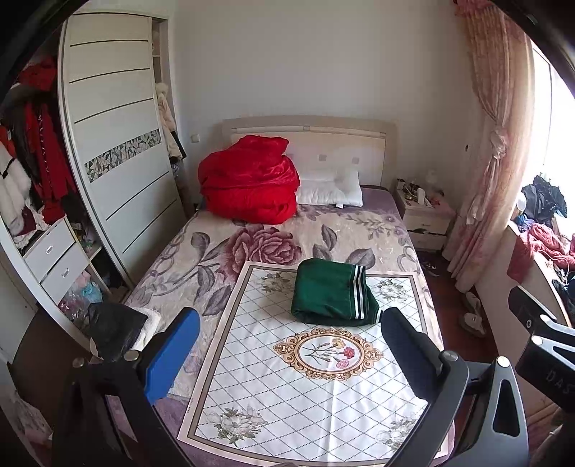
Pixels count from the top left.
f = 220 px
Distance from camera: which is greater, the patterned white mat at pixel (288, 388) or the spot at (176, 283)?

The spot at (176, 283).

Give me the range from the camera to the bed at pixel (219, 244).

113.2 centimetres.

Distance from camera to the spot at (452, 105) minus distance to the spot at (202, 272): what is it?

67.8 centimetres.

